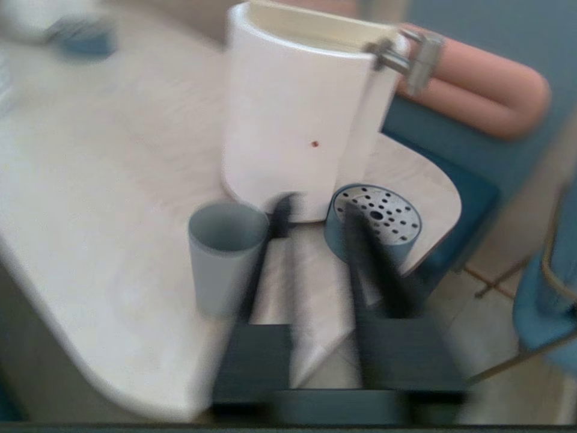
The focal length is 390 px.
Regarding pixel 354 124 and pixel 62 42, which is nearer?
pixel 354 124

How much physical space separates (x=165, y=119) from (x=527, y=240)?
50.51 inches

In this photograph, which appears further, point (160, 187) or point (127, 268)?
point (160, 187)

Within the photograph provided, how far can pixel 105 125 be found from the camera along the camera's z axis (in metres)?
0.67

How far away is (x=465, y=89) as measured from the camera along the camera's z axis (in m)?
1.25

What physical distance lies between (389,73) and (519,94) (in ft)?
3.01

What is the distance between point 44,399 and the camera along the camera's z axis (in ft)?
3.19

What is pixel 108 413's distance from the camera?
3.207 feet

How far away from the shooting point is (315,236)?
54.5 cm

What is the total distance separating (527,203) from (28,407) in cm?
159.3

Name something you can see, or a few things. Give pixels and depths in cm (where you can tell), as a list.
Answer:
- tap [420, 57]: 39.8 cm
- cup [223, 259]

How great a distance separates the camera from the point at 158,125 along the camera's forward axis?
69.4 cm

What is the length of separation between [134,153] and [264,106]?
28.2cm

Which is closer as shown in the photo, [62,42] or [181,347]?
[181,347]

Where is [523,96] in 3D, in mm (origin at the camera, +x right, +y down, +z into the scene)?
(680, -347, 1149)

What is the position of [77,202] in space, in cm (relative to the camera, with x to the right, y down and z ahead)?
(-28.4, -1.9, 51.5)

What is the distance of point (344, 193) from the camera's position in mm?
539

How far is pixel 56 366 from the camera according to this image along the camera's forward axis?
1.04m
